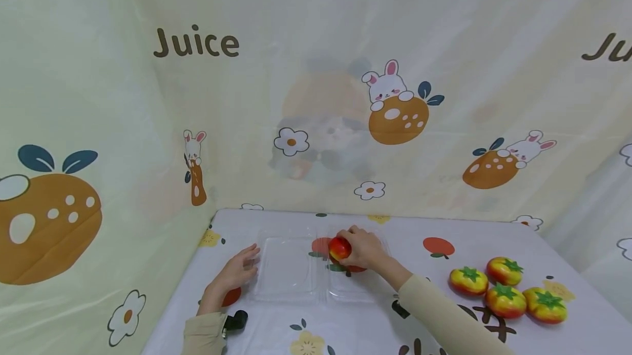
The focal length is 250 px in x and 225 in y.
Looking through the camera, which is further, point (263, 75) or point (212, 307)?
point (263, 75)

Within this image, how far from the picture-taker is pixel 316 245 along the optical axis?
69.1 cm

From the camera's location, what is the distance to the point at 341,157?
2.209ft

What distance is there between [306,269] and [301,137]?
367mm

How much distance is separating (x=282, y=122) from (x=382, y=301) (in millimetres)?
519

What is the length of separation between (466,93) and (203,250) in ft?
2.514

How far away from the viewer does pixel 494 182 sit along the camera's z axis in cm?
74.8

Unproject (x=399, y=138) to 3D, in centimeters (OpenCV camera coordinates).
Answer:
(20.2, -10.6, 62.6)

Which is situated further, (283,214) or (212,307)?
(283,214)

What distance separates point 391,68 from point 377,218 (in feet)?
1.669

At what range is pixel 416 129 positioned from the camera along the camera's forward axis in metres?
0.611

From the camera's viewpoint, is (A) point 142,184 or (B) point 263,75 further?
(B) point 263,75

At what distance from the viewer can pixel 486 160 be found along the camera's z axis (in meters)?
0.712

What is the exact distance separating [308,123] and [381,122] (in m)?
0.171

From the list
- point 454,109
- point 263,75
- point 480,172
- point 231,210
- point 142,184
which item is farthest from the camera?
point 231,210

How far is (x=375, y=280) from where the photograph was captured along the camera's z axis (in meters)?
0.633

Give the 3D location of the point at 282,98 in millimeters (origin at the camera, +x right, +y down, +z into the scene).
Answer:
(-74, -197, 558)

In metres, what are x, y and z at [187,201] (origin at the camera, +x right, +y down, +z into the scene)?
(-0.292, 0.059, 0.553)

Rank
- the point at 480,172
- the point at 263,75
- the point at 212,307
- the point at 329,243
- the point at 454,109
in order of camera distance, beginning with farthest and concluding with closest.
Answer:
the point at 480,172 > the point at 329,243 > the point at 454,109 > the point at 263,75 > the point at 212,307

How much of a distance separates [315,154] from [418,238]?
0.422 metres

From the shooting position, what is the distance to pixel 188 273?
0.610 m

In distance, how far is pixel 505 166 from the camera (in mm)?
710

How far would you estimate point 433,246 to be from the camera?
2.432ft
